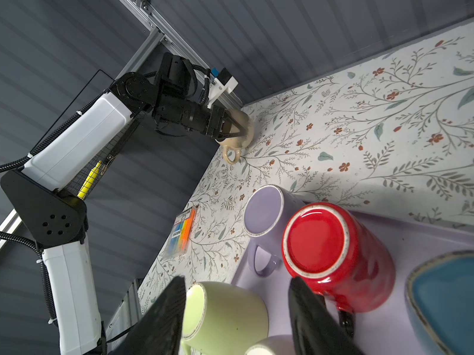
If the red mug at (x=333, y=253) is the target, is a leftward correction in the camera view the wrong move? Yes
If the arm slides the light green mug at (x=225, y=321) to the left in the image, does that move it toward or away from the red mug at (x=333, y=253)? Away from
